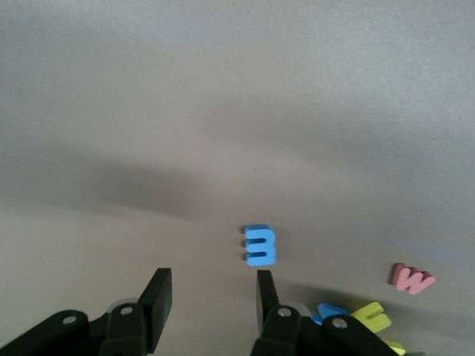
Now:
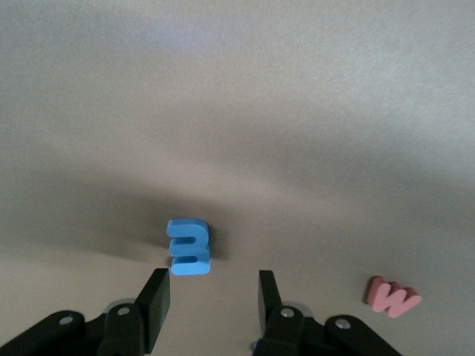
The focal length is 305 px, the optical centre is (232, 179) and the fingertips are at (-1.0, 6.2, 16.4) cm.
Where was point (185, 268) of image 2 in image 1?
[258, 261]
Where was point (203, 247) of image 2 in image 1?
[271, 245]
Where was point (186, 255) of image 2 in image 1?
[259, 251]
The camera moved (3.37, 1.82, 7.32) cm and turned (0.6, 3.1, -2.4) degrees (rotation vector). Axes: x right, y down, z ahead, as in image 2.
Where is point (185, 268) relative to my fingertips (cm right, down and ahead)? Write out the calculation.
In image 1: (258, 261)
Lens distortion: small
With the camera's turn undone = (258, 261) rotated by (-0.6, -3.1, 2.4) degrees = (238, 265)
Disparity in x = 238 - 185 = 53 px
Pixels from centre = 238 - 232 = 6 px
Depth = (focal length × move right - pixels from centre × move ahead) / disparity = (305 × 3.37 - 6 × 7.32) / 53 = (1027.85 - 43.92) / 53 = 983.93 / 53 = 18.6 cm
Right of the camera = (x - centre x) × depth / focal length = (185 - 232) × 18.6 / 305 = -2.9 cm
Down from the camera = (y - centre y) × depth / focal length = (268 - 179) × 18.6 / 305 = 5.4 cm
From the fingertips = (right, down, depth) - fingertips = (-2.9, 5.4, 18.6) - (-1.0, 6.2, 16.4) = (-1.9, -0.8, 2.2) cm
Between the fingers? no
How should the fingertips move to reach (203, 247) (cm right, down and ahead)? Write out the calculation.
In image 1: (271, 245)
Lens distortion: small
With the camera's turn undone = (271, 245) rotated by (-0.6, -3.1, 2.4) degrees = (252, 249)
Disparity in x = 252 - 203 = 49 px
Pixels from centre = 252 - 232 = 20 px
Depth = (focal length × move right - pixels from centre × move ahead) / disparity = (305 × 3.37 - 20 × 7.32) / 49 = (1027.85 - 146.4) / 49 = 881.45 / 49 = 18.0 cm
Right of the camera = (x - centre x) × depth / focal length = (203 - 232) × 18.0 / 305 = -1.7 cm
Down from the camera = (y - centre y) × depth / focal length = (247 - 179) × 18.0 / 305 = 4.0 cm
From the fingertips = (right, down, depth) - fingertips = (-1.7, 4.0, 18.0) - (-1.0, 6.2, 16.4) = (-0.7, -2.2, 1.6) cm
Between the fingers? no
